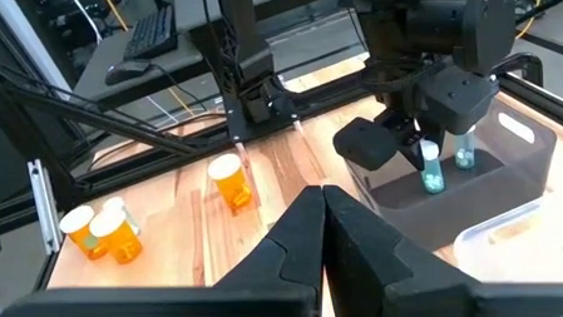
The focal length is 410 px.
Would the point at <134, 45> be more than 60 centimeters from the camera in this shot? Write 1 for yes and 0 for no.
1
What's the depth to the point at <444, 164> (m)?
Around 0.516 meters.
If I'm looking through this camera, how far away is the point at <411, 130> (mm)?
Looks like 402 millimeters.
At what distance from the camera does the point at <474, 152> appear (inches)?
Estimated at 20.2 inches.
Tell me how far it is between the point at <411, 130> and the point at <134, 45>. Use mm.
They're about 930 millimeters apart.
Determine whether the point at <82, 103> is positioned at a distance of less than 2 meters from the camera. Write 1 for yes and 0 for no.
1
